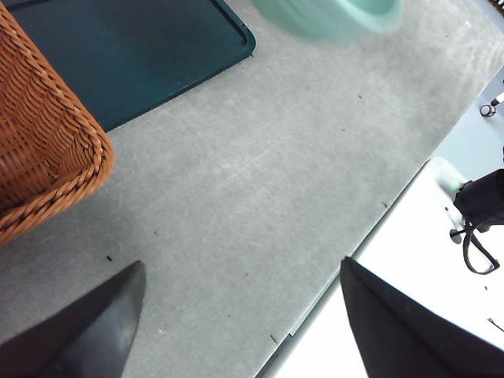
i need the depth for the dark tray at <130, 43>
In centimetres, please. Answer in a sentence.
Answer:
The dark tray at <130, 43> sits 40.3 centimetres from the camera.
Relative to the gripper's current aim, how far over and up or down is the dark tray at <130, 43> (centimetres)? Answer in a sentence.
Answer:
To face the dark tray at <130, 43> head-on, the hand should translate 12.2 centimetres to the left and 6.5 centimetres up.
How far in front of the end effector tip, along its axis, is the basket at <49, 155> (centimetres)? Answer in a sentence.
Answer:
Ignoring sideways offset, the basket at <49, 155> is ahead of the fingertips along the gripper's pointing direction by 19.0 centimetres.
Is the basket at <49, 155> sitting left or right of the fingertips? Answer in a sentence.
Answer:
Measured against the claw, the basket at <49, 155> lies left.
